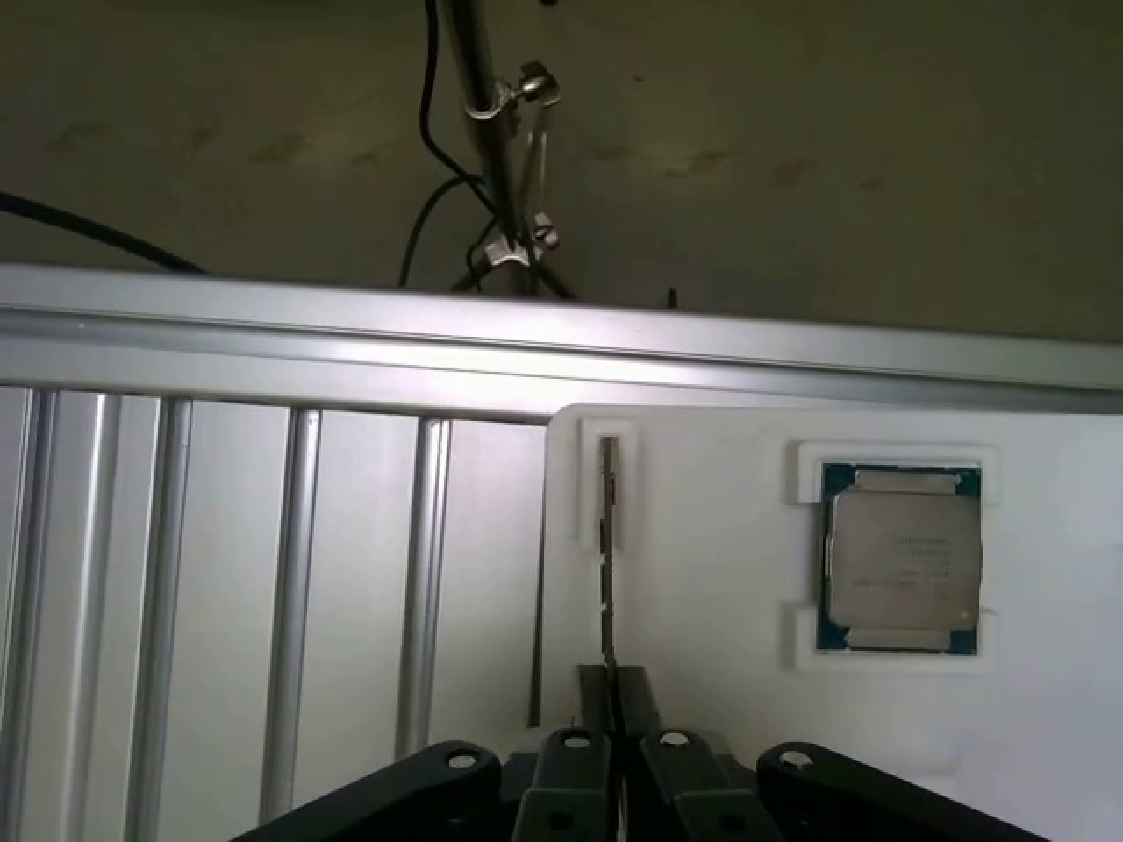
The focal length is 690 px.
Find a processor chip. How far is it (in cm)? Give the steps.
Location: (902, 527)
Endpoints: (898, 649), (904, 469)
Size in pixels = √((904 − 898)² + (649 − 469)²) = 180 px
Physical size ≈ 4.9 cm
Depth = focal length × physical size ÷ size in pixels = 690 × 4.9 ÷ 180 = 18.8 cm
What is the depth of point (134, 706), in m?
0.206
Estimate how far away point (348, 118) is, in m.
1.094
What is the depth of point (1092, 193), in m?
1.122
